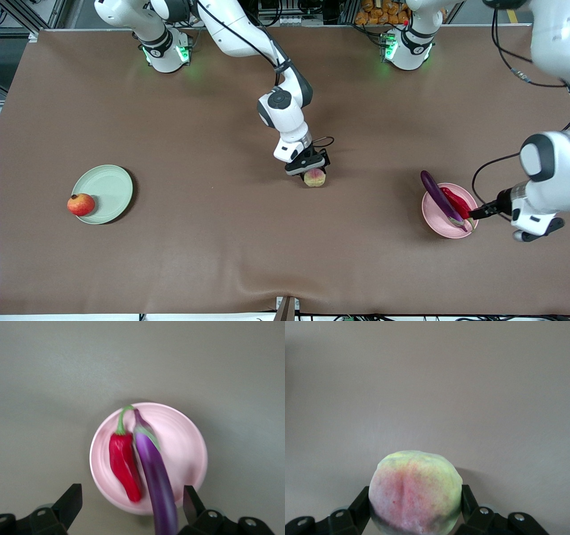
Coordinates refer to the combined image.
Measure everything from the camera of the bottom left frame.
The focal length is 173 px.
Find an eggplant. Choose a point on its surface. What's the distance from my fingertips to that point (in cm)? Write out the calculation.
Where the fingertips would meet: pixel (133, 495), depth: about 16.4 cm
Eggplant: pixel (157, 477), depth: about 26.9 cm
Ahead = object depth - fingertip depth = 26.9 - 16.4 = 10.5 cm
Right of the fingertips: about 3.1 cm
Down from the fingertips: about 1.2 cm
Total distance = sqrt(ahead^2 + right^2 + down^2) = sqrt(10.5^2 + 3.1^2 + 1.2^2) = 11.0 cm
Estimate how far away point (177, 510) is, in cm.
34.1
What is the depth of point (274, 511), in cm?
34.0
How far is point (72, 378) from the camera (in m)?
0.30
